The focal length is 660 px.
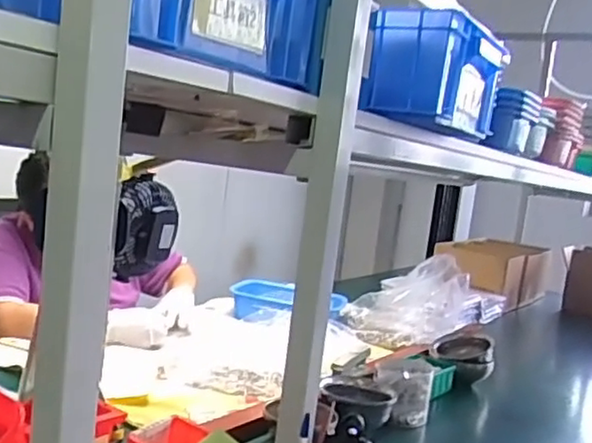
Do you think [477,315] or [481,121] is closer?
[481,121]

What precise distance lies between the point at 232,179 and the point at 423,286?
114.6cm

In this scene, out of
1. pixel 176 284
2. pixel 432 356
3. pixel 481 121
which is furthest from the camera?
pixel 176 284

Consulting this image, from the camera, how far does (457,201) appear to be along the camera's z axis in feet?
8.640

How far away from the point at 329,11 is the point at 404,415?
0.664 m

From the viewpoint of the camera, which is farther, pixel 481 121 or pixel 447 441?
pixel 447 441

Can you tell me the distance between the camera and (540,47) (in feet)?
6.534

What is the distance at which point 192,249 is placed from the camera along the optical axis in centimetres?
266.0

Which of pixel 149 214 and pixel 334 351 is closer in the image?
pixel 149 214

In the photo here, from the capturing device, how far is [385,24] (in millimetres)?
767

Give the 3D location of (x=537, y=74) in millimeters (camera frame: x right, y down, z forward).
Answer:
(734, -446, 2021)

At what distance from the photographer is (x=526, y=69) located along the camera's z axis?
6.766 ft

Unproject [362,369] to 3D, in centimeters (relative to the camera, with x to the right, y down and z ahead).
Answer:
(11.5, 25.8, 115.6)

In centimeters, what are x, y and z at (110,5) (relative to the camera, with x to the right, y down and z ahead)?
(-10.9, -12.7, 39.6)

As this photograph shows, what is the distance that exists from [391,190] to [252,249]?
747mm

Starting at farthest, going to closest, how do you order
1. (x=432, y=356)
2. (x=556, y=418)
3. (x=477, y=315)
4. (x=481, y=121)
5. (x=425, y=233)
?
(x=425, y=233) → (x=556, y=418) → (x=477, y=315) → (x=432, y=356) → (x=481, y=121)

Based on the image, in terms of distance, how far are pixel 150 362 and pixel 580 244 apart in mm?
1450

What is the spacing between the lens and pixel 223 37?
0.551 meters

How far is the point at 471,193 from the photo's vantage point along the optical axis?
8.466 ft

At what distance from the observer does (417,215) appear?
279.9 centimetres

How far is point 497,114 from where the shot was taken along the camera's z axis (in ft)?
3.517

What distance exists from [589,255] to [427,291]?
0.714 m

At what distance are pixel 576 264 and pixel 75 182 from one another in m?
1.906
